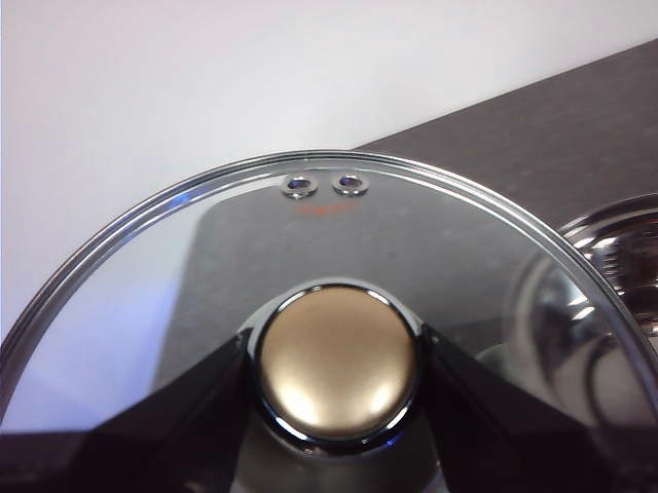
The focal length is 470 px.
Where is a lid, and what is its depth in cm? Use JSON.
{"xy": [405, 290], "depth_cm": 16.7}
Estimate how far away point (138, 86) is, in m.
0.706
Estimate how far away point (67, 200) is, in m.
0.819
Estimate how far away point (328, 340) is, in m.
0.111
